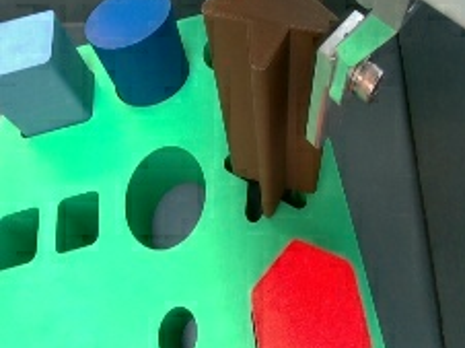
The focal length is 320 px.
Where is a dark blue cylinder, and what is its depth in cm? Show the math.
Position in the image: (136, 38)
Endpoints: (103, 65), (176, 28)
Span in the image = √((176 - 103)² + (65 - 28)²) = 82 px
True span ≈ 4.8 cm
Distance = focal length × true span / span in the image = 320 × 4.8 / 82 = 18.7 cm
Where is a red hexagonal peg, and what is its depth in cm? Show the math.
Position in the image: (311, 316)
Endpoints: (253, 328), (365, 312)
Span in the image = √((365 - 253)² + (328 - 312)²) = 113 px
True span ≈ 4.6 cm
Distance = focal length × true span / span in the image = 320 × 4.6 / 113 = 13.0 cm
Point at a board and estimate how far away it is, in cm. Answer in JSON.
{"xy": [124, 295], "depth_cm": 18.7}
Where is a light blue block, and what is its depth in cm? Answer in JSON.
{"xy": [29, 68], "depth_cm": 18.7}
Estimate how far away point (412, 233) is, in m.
0.241
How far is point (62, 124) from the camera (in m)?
0.226
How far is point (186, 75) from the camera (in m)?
0.237
